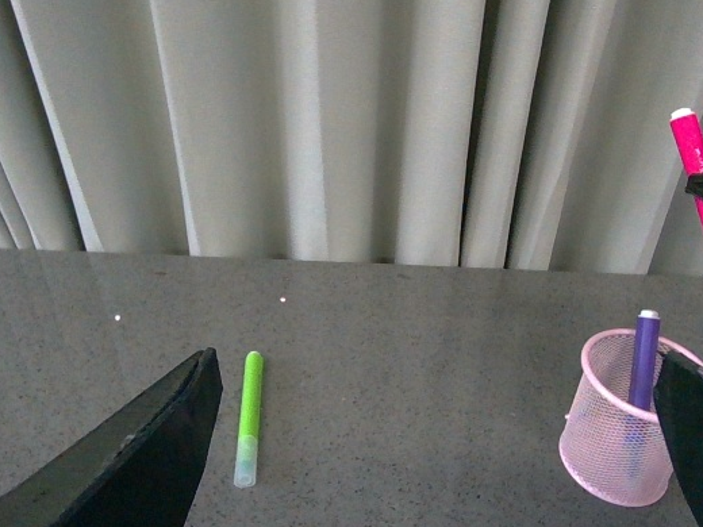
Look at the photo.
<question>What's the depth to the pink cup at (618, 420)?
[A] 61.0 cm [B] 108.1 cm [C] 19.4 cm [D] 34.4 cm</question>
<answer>[D] 34.4 cm</answer>
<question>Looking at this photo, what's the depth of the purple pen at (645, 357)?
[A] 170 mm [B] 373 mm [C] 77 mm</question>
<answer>[B] 373 mm</answer>
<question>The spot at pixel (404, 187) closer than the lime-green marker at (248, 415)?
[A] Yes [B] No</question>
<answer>[B] No</answer>
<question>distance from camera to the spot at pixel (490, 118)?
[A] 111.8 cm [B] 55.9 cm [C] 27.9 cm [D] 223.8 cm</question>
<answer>[B] 55.9 cm</answer>
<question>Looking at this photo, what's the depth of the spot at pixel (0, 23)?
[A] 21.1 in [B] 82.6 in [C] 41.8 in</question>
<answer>[A] 21.1 in</answer>
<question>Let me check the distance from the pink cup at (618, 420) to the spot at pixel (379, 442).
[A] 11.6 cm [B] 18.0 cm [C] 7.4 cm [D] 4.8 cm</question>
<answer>[B] 18.0 cm</answer>
